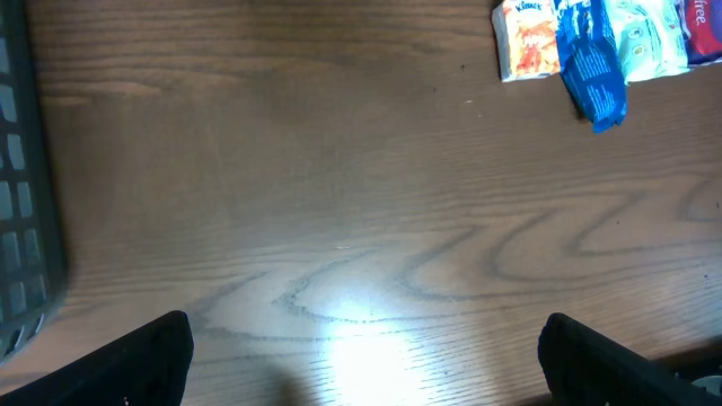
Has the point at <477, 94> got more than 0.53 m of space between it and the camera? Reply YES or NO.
NO
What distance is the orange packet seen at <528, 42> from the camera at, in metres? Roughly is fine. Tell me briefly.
0.35 m or so.
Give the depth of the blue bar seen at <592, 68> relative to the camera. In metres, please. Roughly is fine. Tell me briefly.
About 0.37 m from the camera.
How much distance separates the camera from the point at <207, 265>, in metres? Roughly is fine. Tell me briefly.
Roughly 0.34 m.
